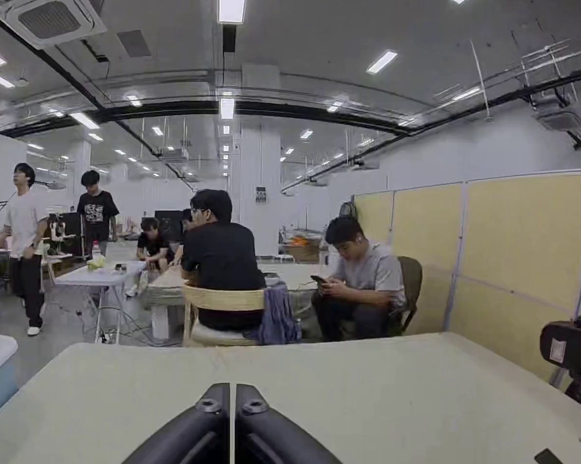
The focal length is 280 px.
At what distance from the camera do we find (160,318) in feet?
6.726

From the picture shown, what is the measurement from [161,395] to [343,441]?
0.566 metres

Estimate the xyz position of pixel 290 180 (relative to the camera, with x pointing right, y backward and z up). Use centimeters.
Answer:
(2.6, -854.8, 159.1)

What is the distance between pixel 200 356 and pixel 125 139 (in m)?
8.049

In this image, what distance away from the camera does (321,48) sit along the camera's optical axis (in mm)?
5943

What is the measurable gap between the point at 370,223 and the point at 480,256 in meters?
1.625

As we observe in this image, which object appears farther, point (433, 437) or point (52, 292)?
point (52, 292)

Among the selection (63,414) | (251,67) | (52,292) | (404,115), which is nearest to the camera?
(63,414)

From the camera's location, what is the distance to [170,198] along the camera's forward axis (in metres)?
7.320

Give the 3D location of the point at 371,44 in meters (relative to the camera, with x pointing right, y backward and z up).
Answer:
(2.111, -5.613, 4.458)

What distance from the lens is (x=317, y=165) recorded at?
8.795 metres

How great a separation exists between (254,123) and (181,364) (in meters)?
6.717

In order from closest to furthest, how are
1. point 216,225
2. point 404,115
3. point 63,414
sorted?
point 63,414, point 216,225, point 404,115

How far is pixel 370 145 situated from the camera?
29.866 feet

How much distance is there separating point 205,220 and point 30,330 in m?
2.166

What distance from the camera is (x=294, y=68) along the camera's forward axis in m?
6.890

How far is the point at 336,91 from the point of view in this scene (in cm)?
755.1

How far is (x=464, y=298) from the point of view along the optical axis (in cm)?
168.5

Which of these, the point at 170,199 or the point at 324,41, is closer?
the point at 324,41

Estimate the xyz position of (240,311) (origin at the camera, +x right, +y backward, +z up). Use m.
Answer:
(-0.241, -1.315, -0.391)

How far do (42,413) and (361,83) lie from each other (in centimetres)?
911.4

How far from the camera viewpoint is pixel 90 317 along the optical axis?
7.552ft
